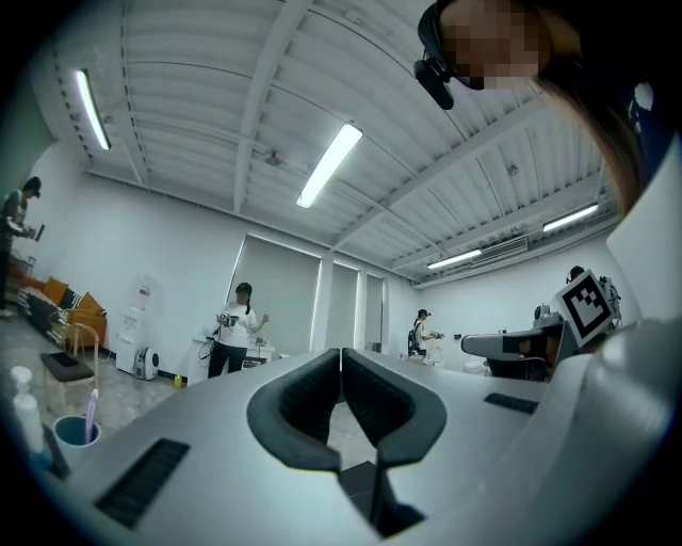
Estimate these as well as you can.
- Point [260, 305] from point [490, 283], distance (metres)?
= 5.58
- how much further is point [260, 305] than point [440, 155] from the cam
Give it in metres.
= 1.21
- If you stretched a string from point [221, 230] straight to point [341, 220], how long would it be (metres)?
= 2.31
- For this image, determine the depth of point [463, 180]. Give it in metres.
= 1.80
